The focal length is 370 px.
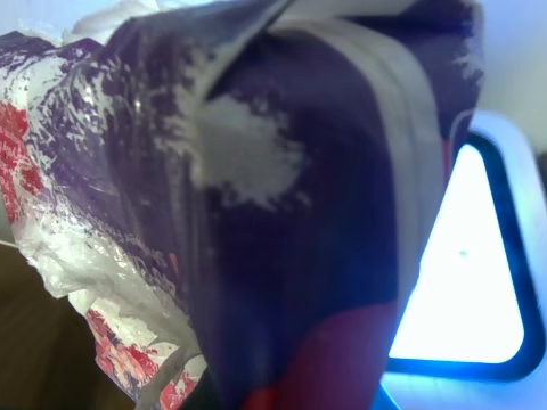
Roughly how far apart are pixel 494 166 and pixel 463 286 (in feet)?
0.138

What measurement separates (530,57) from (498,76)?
0.049ft

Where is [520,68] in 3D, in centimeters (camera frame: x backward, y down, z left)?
(-16.4, -6.2, -11.3)

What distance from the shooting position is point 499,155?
11.8cm

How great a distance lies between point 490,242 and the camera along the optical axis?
120 millimetres

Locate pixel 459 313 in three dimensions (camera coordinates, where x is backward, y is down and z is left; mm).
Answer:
(-126, 38, -65)

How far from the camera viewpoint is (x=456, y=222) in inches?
5.06

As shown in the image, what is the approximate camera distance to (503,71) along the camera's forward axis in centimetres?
16.6

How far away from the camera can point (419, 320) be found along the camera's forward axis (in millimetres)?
136

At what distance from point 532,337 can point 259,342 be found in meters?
0.096

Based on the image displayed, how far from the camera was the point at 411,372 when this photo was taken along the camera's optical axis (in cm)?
13.6

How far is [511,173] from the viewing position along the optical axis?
0.116m

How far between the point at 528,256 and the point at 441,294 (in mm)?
31

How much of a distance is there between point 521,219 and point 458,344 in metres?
0.047

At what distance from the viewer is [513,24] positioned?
14.5 cm

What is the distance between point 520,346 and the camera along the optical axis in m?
0.111

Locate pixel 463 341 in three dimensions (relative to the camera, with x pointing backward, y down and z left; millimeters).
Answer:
(-124, 47, -65)
